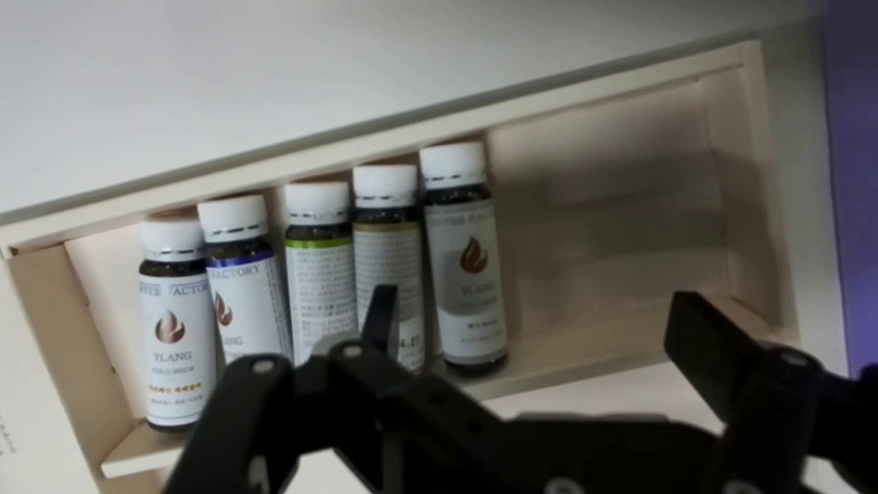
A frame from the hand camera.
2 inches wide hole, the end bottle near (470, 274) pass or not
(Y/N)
Y
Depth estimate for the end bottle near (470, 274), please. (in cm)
17.2 centimeters
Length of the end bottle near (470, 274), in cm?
7.9 centimeters
